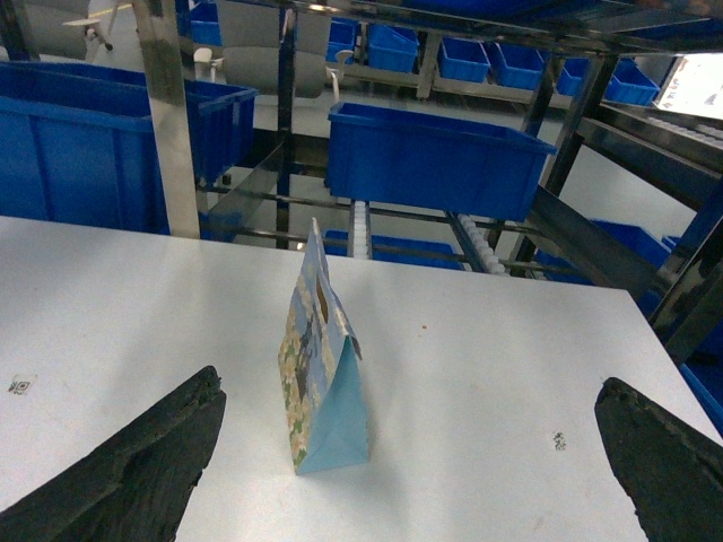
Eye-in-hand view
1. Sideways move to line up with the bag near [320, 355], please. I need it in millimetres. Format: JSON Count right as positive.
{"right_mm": -45}
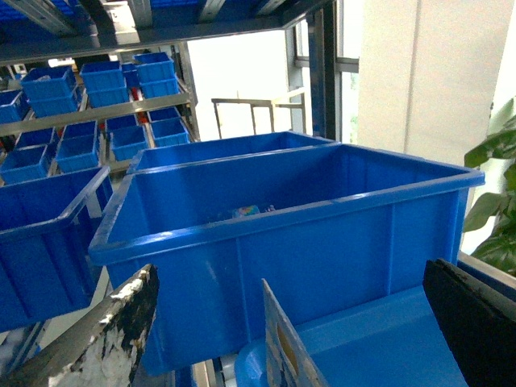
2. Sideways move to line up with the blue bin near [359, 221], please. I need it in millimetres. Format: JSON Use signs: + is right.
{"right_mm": 101}
